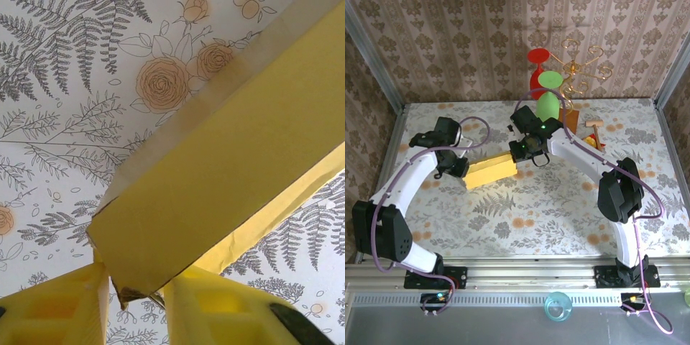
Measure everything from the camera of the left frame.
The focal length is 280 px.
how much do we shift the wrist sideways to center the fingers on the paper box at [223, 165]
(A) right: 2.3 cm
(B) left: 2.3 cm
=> A
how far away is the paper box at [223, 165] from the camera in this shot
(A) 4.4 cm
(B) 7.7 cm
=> B
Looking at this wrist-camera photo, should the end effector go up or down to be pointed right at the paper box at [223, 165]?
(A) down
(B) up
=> B
